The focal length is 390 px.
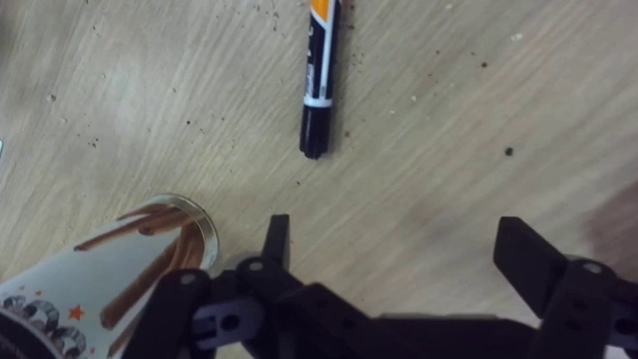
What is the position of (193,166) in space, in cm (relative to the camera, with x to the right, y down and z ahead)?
(-8.9, -0.9, 27.6)

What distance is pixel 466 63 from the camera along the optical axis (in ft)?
0.65

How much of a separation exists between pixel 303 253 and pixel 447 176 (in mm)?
113

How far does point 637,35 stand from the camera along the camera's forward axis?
0.17 metres

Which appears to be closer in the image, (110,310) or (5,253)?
(110,310)

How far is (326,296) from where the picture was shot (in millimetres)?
95

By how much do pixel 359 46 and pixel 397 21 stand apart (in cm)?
2.3

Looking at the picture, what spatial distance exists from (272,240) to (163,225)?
0.15m

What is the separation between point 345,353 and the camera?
7.7cm

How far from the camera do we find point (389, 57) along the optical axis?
0.688 feet

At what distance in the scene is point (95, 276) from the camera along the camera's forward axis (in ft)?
0.67

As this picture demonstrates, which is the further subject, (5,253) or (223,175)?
(5,253)

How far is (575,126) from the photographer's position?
0.19 m

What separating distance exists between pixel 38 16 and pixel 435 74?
27.1 cm

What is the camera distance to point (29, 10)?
10.73 inches

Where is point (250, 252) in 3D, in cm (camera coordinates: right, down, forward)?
(-5.0, 5.4, 28.6)

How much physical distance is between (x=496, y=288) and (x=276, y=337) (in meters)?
0.18

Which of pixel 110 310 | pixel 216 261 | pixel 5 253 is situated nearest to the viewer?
pixel 110 310

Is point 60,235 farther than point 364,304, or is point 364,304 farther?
point 60,235

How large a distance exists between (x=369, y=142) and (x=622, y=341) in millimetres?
148

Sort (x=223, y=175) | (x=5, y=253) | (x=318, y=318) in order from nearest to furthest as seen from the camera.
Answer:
(x=318, y=318) < (x=223, y=175) < (x=5, y=253)

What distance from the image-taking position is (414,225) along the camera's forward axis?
0.783 feet

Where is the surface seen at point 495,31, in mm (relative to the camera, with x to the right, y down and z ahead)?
(87, -73, 190)
